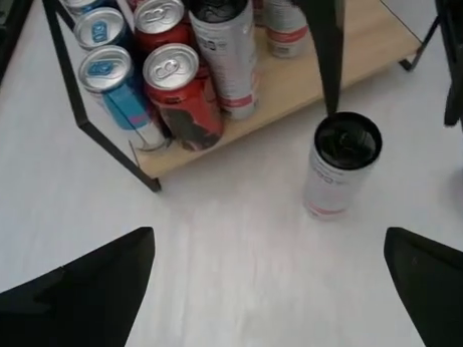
Question: Find the distance between the dark lid seen at (x=349, y=143) and the shelf board seen at (x=380, y=40). I need it in centimeters.
Answer: 24.6 centimetres

Question: How far off is the shelf board seen at (x=380, y=40) from whoever took this picture, in centimeters?
Answer: 43.3 centimetres

Question: Give me the width of the dark lid seen at (x=349, y=143), please. I need it in centimeters.
Answer: 5.4 centimetres

Question: camera to the blue can seen at (x=109, y=76) distance pls
I need it in centimeters.
Answer: 29.7 centimetres

Question: At what distance from the camera does the dark lid seen at (x=349, y=143) appear, in centimeters?
Answer: 27.2 centimetres

